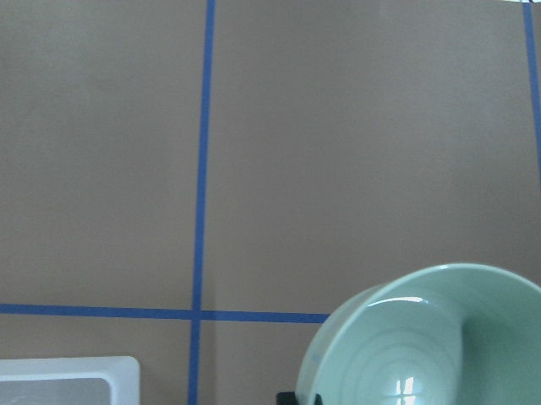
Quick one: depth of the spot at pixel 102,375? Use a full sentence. Measured from the camera, the spot at pixel 102,375 is 39.0 centimeters away.
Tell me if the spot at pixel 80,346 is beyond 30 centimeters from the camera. Yes
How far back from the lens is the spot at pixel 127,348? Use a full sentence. The distance from the camera to the spot at pixel 127,348 is 40.5 centimeters.
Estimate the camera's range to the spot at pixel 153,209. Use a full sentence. The distance between the lens and the spot at pixel 153,209 is 42.7 centimeters.
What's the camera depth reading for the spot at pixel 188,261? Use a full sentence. The range from the camera to the spot at pixel 188,261 is 42.2 centimeters.
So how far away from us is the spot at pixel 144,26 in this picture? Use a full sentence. From where the picture was taken, the spot at pixel 144,26 is about 45.9 centimeters away.
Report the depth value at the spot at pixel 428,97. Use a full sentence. The spot at pixel 428,97 sits 46.9 centimeters from the camera.
